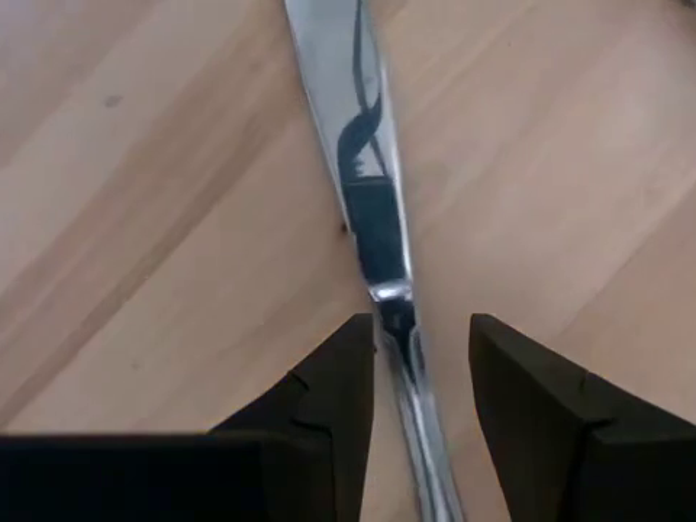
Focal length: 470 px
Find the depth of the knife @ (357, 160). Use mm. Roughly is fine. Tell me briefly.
The camera depth at the knife @ (357, 160) is 128 millimeters.

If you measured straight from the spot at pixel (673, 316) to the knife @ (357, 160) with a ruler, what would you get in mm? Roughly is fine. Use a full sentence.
In the real scene, the spot at pixel (673, 316) and the knife @ (357, 160) are separated by 102 millimeters, point to point.

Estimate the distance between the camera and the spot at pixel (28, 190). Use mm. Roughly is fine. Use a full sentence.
The photo places the spot at pixel (28, 190) at a depth of 134 millimeters.

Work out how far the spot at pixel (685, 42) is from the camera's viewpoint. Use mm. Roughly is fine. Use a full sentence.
The distance between the lens and the spot at pixel (685, 42) is 126 millimeters.

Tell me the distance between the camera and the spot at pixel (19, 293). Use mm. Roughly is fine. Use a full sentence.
The z-distance from the camera to the spot at pixel (19, 293) is 135 millimeters.

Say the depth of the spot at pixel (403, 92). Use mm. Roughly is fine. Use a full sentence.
Relative to the camera, the spot at pixel (403, 92) sits at a depth of 128 millimeters.

